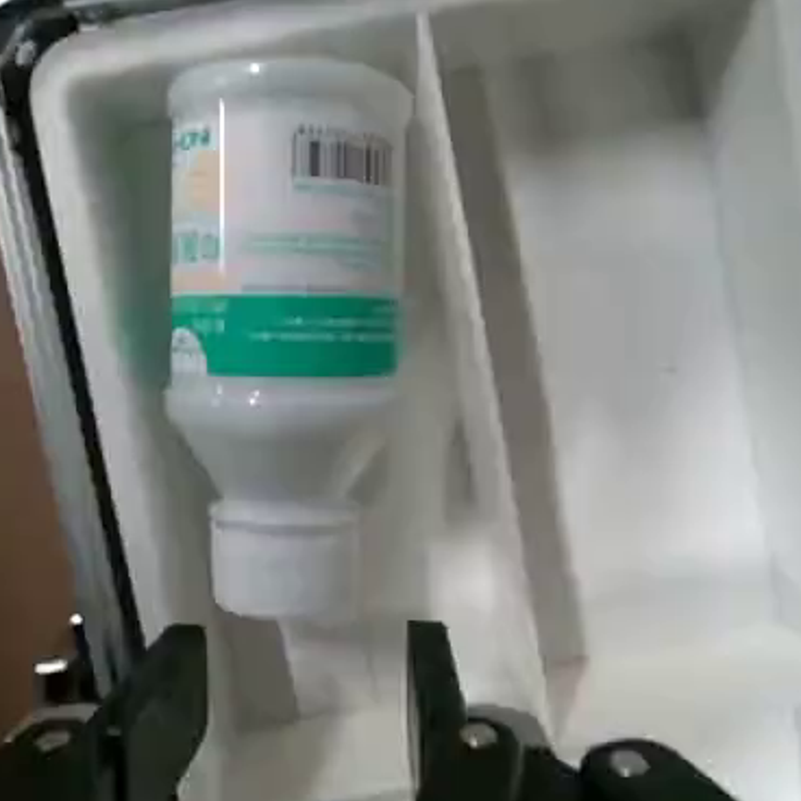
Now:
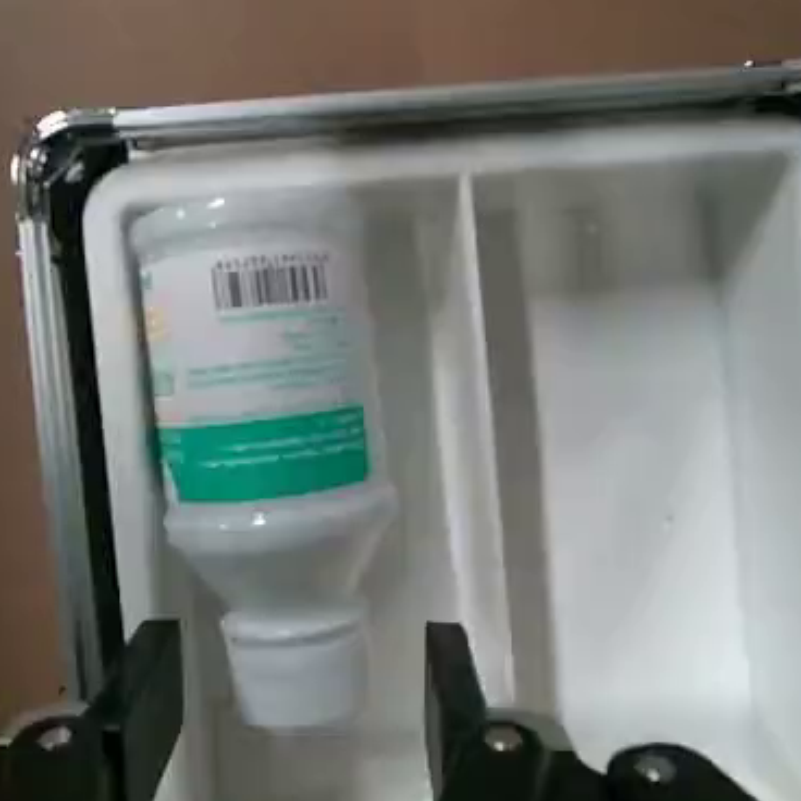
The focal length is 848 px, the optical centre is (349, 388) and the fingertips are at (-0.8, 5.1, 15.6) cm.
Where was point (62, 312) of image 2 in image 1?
[29, 202]
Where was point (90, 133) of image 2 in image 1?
[35, 6]
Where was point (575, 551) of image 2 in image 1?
[578, 419]
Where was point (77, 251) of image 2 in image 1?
[33, 137]
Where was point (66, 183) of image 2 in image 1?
[17, 65]
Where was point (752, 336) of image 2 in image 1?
[741, 166]
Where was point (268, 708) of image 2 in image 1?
[270, 596]
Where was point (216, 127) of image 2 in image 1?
out of view
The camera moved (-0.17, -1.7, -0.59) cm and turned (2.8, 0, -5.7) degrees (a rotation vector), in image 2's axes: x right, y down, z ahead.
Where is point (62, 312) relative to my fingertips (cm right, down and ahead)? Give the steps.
Match in image 1: (29, 202)
Lens distortion: small
With the camera's turn undone = (29, 202) rotated by (-2.8, 0, 5.7) degrees = (50, 215)
Disparity in y = 215 - 312 = -97 px
Pixels from centre = 215 - 388 = -173 px
Depth = (focal length * move down - pixels from centre * move ahead) / disparity = (848 * (-1.7) - (-173) * (-0.59)) / (-97) = (-1441.6 - 102.07) / (-97) = -1543.67 / (-97) = 15.9 cm
Right of the camera = (x - centre x) * depth / focal length = (62 - 349) * 15.9 / 848 = -5.4 cm
Down from the camera = (y - centre y) * depth / focal length = (312 - 388) * 15.9 / 848 = -1.4 cm
Offset = (right, down, depth) - fingertips = (-5.4, -1.4, 15.9) - (-0.8, 5.1, 15.6) = (-4.6, -6.5, 0.3) cm
Is that point where the fingertips would close? no
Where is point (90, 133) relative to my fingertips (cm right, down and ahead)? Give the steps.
Match in image 1: (35, 6)
Lens distortion: small
With the camera's turn undone = (35, 6) rotated by (-2.8, 0, 5.7) degrees = (78, 26)
Disparity in y = 26 - 133 = -107 px
Pixels from centre = 26 - 388 = -362 px
Depth = (focal length * move down - pixels from centre * move ahead) / disparity = (848 * (-1.7) - (-362) * (-0.59)) / (-107) = (-1441.6 - 213.58) / (-107) = -1655.18 / (-107) = 15.5 cm
Right of the camera = (x - centre x) * depth / focal length = (90 - 349) * 15.5 / 848 = -4.7 cm
Down from the camera = (y - centre y) * depth / focal length = (133 - 388) * 15.5 / 848 = -4.7 cm
Offset = (right, down, depth) - fingertips = (-4.7, -4.7, 15.5) - (-0.8, 5.1, 15.6) = (-3.9, -9.8, -0.1) cm
Is that point where the fingertips would close? no
